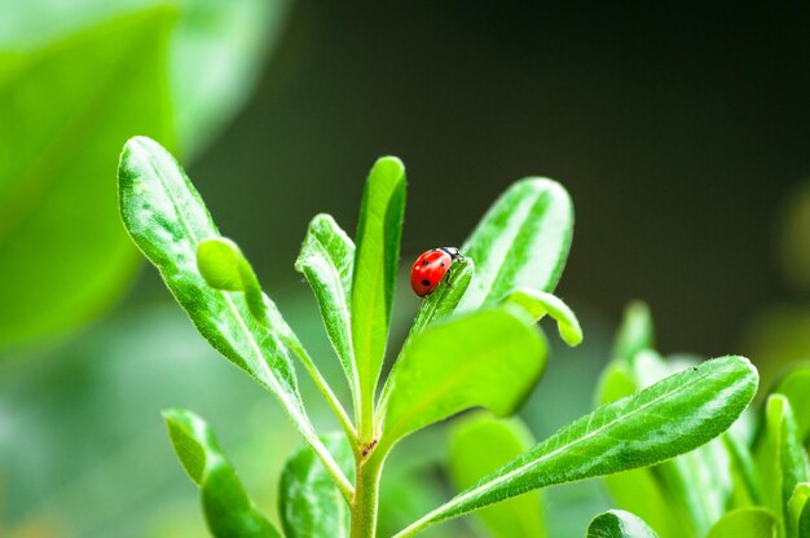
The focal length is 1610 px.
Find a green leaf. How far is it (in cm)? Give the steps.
Location: (206, 305)
Edge pixels: (126, 145), (346, 492)
Apparent size = sqrt((346 - 126)^2 + (492 - 145)^2) = 411 px
True size: about 4.5 cm
Distance from the camera = focal length * true size / apparent size = 1610 * 4.5 / 411 = 17.6 cm
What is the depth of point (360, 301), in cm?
17.4
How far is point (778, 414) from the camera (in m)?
0.178
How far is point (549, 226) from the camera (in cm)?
20.0
